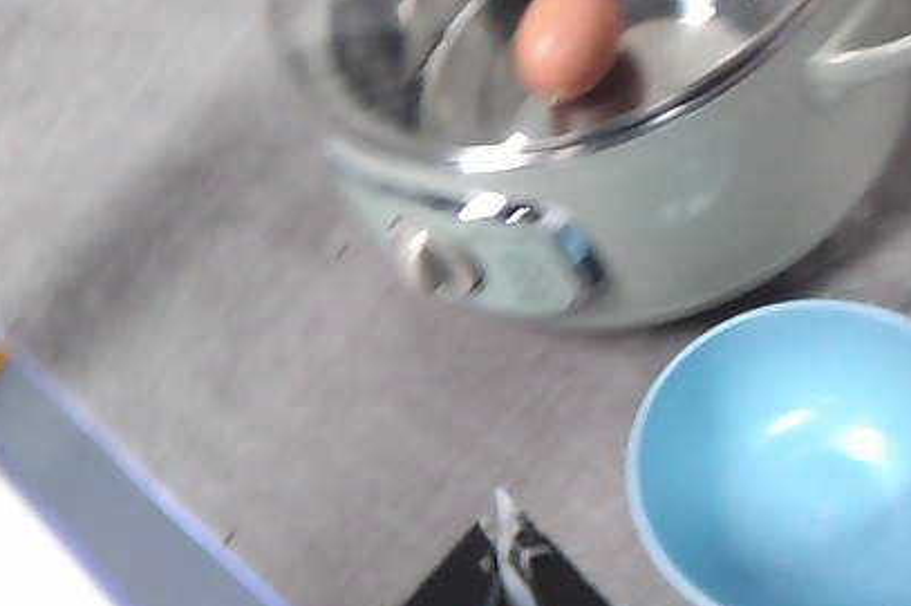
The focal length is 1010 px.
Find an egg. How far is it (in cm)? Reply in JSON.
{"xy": [569, 34], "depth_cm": 41.7}
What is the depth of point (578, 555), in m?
0.404
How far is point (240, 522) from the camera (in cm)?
46.8
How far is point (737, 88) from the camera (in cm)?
31.8
